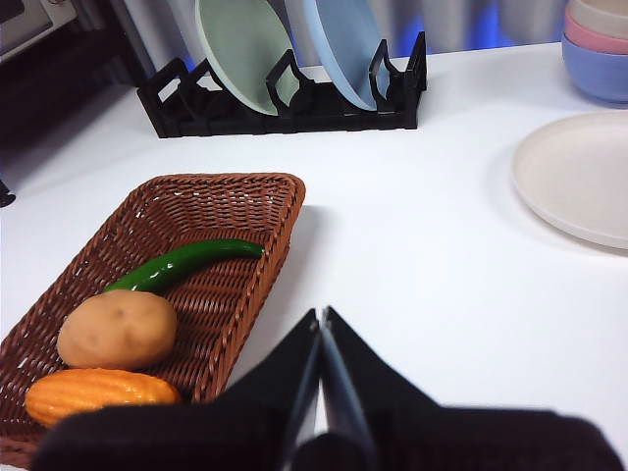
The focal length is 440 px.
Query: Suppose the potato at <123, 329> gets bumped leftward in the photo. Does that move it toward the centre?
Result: no
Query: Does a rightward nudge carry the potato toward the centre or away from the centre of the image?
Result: toward the centre
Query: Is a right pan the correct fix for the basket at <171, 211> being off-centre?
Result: no
